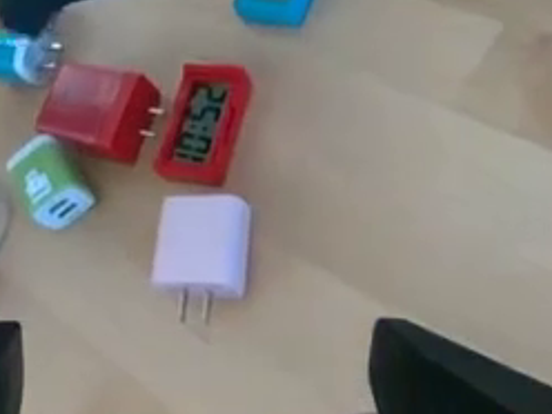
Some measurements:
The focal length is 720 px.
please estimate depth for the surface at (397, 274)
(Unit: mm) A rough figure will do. 334
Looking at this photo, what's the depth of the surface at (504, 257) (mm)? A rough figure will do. 325
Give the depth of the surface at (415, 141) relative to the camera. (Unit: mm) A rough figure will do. 353
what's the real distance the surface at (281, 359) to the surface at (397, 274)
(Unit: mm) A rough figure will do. 64
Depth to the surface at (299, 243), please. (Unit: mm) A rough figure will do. 352
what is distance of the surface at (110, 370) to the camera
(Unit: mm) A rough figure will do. 358
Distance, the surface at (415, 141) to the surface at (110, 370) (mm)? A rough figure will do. 185
